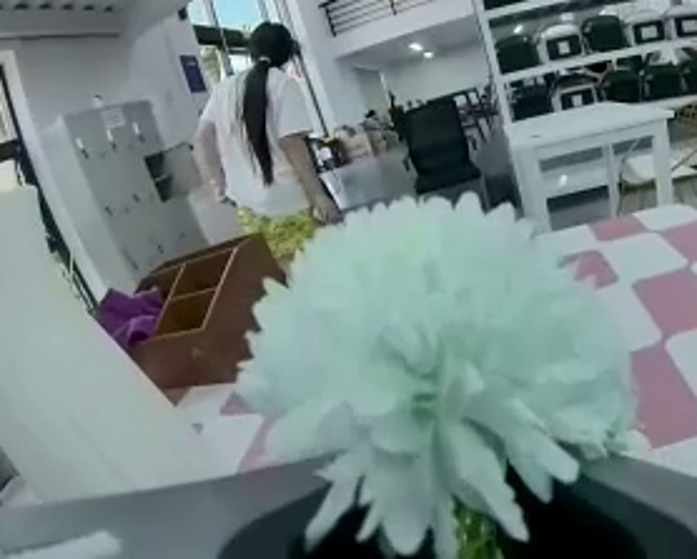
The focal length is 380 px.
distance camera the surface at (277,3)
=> Close to 5.748 metres.
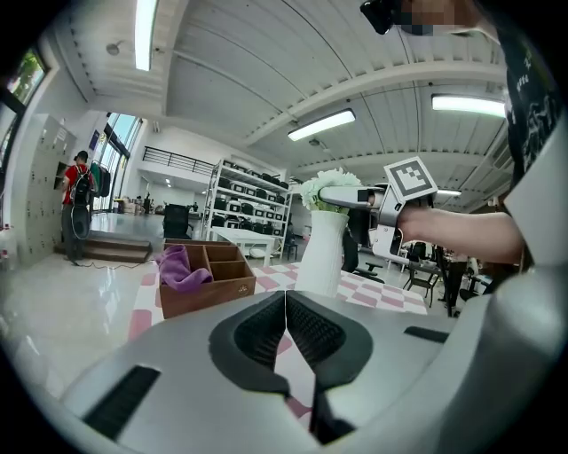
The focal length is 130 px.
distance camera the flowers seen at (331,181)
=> Close to 0.223 metres.
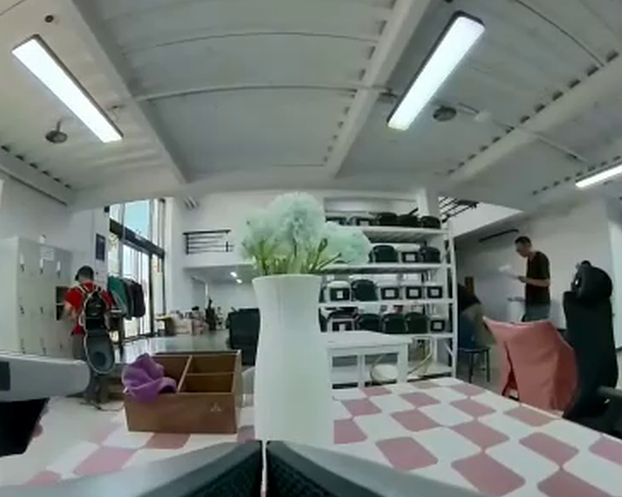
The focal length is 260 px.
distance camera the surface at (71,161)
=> Close to 2.432 metres.
